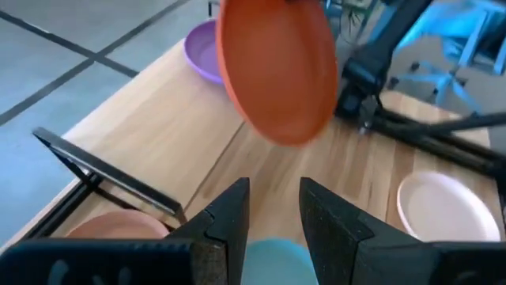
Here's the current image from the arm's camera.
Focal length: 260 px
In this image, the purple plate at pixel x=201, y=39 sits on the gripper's left.
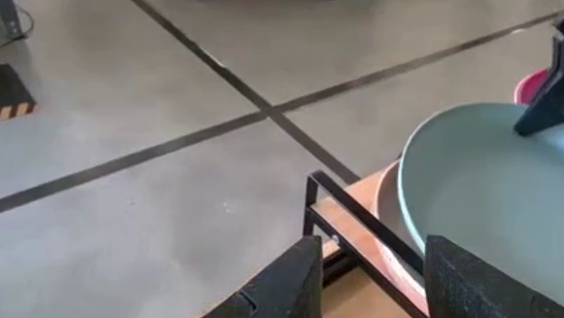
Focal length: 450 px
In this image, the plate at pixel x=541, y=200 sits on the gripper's right.
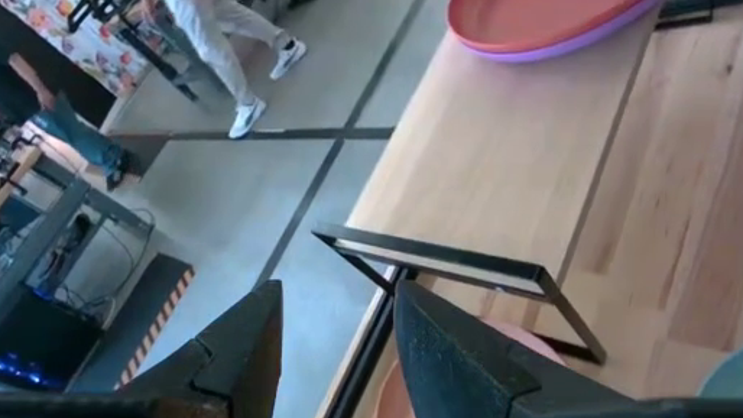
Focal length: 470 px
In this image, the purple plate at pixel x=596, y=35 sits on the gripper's right.
